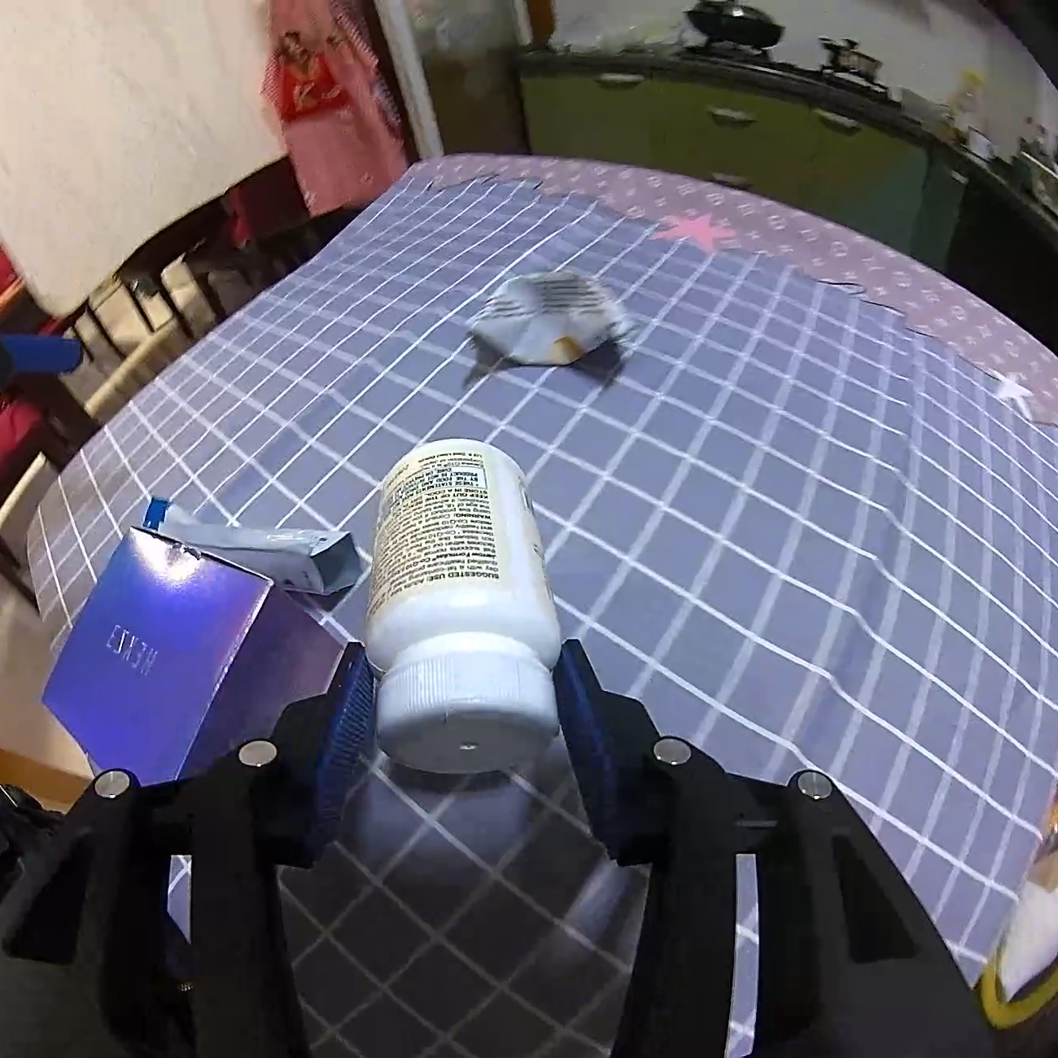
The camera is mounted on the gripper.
Operator: Out of the white-and-blue tube and the purple box, which is closer in? Tell me briefly.
Robot: The purple box is closest.
Operator: For a two-finger grasp, how wide is the white pill bottle? Tell me briefly.
Robot: The white pill bottle: about 1.7 in.
Operator: closer to camera: the crumpled wrapper or the checked tablecloth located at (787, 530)? Tell me briefly.
Robot: The nearer one is the checked tablecloth.
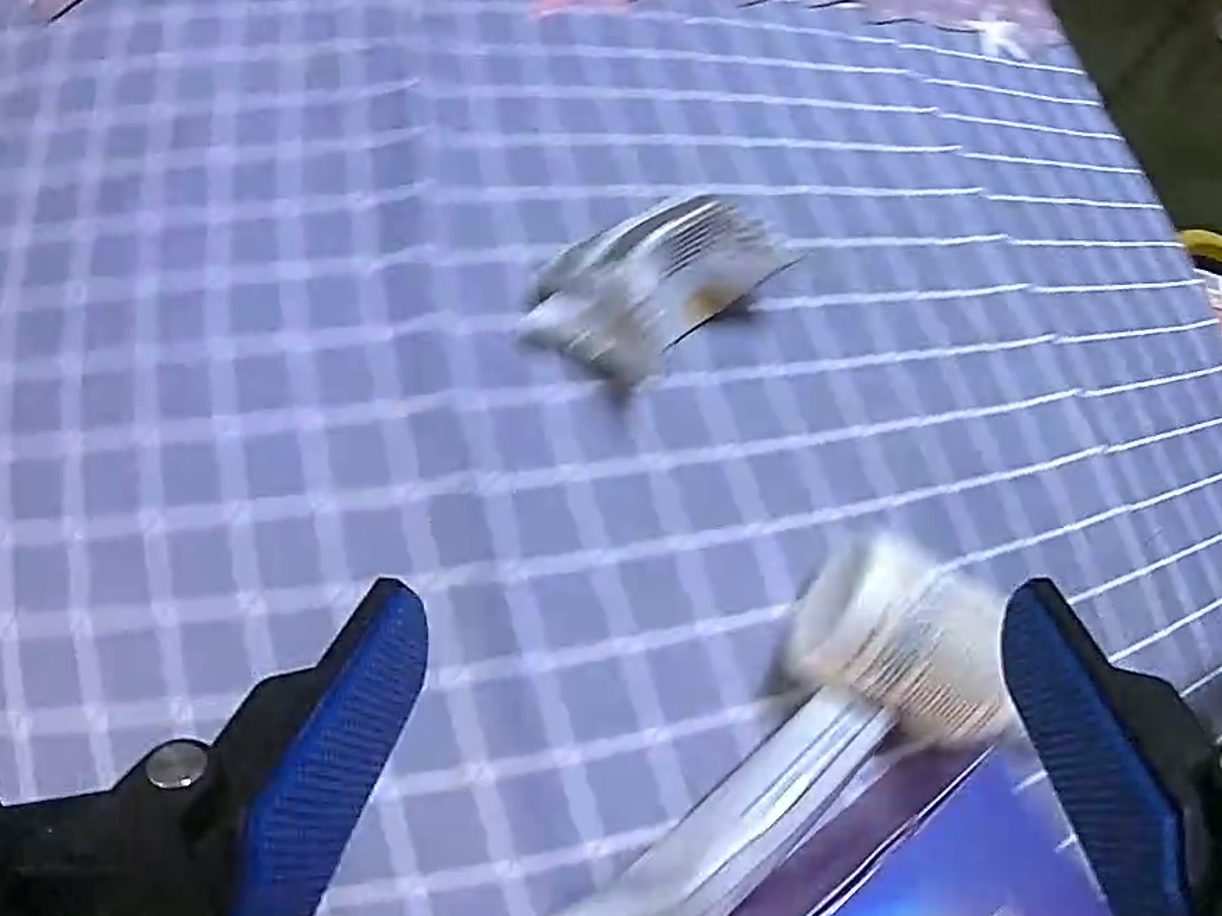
Operator: Out of the tube and the checked table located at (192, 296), which is closer in? Tell me briefly.
Robot: The tube is closest.
Operator: closer to camera: the white bottle or the crumpled wrapper? Tell me briefly.
Robot: The nearer one is the white bottle.
